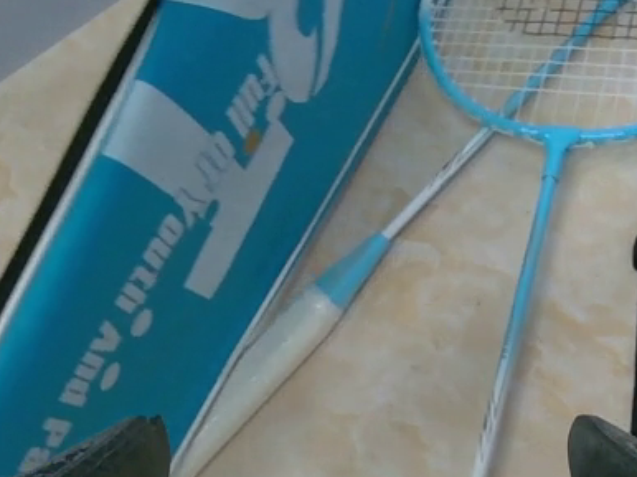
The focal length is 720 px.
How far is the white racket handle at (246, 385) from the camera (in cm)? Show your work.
Actual size ≈ 10.3 cm
Edge pixels: (185, 450), (328, 299)
Size in pixels = sqrt((328 - 185)^2 + (450 - 299)^2) = 208 px
Depth = focal length * actual size / size in pixels = 720 * 10.3 / 208 = 35.7 cm
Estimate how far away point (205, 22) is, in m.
0.253
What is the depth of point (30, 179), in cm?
49.2
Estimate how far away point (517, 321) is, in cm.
33.7
